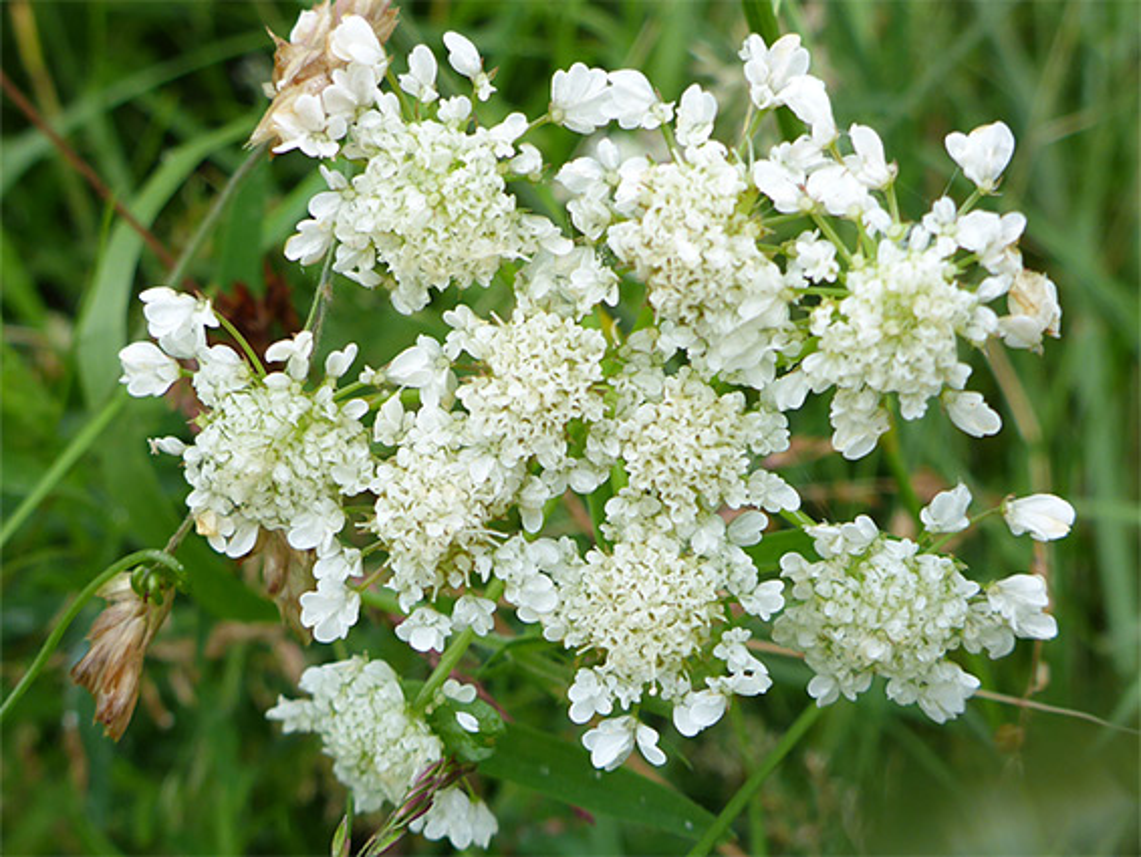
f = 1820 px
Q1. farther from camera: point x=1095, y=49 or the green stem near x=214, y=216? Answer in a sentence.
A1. Of the two, point x=1095, y=49 and the green stem near x=214, y=216, the farther is point x=1095, y=49.

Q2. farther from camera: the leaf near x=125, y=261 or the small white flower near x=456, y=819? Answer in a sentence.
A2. Of the two, the leaf near x=125, y=261 and the small white flower near x=456, y=819, the farther is the leaf.

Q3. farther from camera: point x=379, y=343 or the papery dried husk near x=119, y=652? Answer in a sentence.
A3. Of the two, point x=379, y=343 and the papery dried husk near x=119, y=652, the farther is point x=379, y=343.

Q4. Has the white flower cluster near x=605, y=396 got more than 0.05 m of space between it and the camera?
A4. Yes

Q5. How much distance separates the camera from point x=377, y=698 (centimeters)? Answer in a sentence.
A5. In this image, the depth of point x=377, y=698 is roughly 9.4 cm.

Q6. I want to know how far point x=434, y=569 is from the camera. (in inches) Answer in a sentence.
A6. Relative to the camera, point x=434, y=569 sits at a depth of 3.6 in.

